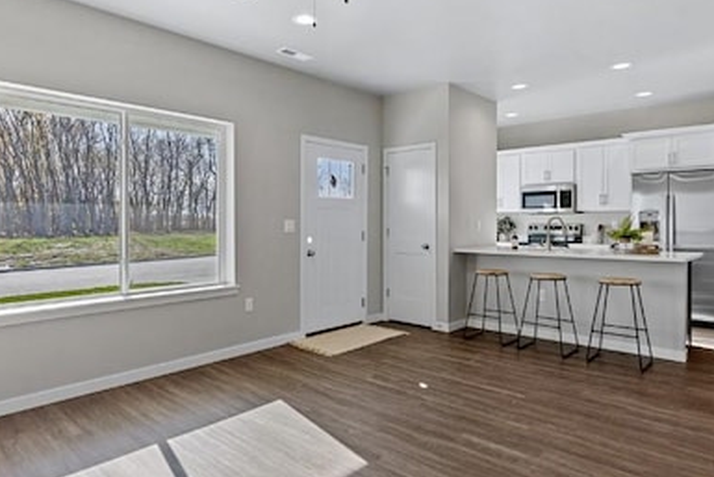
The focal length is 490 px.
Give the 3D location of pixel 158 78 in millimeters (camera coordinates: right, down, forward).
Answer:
(-1645, -1319, 3868)

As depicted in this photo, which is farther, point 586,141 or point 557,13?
point 586,141

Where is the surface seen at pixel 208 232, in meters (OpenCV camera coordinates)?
(-1.39, -0.06, 4.42)

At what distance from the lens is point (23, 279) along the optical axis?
3.27 m

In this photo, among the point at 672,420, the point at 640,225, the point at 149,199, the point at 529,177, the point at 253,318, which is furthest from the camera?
the point at 529,177

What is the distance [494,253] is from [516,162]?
306cm

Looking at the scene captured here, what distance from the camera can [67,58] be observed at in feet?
10.9

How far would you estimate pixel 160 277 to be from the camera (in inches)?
160

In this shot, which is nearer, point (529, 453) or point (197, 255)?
point (529, 453)

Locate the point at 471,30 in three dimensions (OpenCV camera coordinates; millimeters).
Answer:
(940, -1735, 4035)

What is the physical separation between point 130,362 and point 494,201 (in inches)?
187

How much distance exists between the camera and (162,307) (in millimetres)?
3956

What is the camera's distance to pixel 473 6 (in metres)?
3.58

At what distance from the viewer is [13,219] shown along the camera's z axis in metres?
3.21

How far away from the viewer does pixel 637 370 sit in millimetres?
4296

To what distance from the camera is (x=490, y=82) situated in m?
5.61

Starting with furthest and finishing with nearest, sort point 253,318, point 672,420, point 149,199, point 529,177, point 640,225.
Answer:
1. point 529,177
2. point 640,225
3. point 253,318
4. point 149,199
5. point 672,420

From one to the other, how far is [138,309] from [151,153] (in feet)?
4.24

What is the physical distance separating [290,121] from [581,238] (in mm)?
5107

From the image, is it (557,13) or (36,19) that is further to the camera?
(557,13)

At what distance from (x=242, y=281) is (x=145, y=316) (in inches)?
38.4

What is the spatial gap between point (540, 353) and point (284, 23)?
3802mm

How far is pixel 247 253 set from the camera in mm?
4607
